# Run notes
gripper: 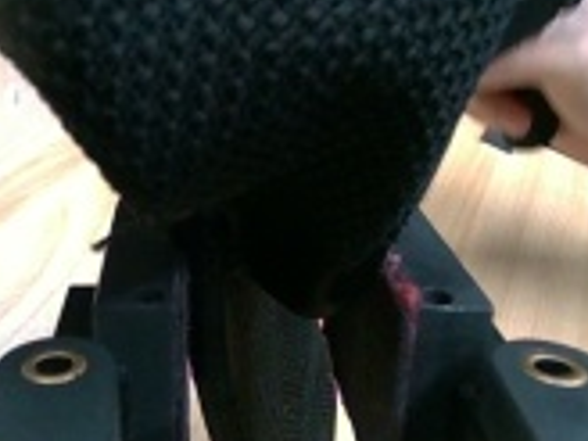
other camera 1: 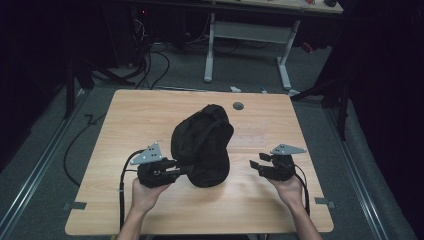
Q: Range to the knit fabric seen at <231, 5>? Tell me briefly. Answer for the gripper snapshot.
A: Roughly 5.9 cm from the viewpoint.
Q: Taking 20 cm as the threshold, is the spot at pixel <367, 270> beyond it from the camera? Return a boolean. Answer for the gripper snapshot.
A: false
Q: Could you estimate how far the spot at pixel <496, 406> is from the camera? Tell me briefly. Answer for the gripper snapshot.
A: The spot at pixel <496, 406> sits about 7.3 cm away.
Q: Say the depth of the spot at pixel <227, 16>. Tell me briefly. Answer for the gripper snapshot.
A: Close to 5.9 cm.
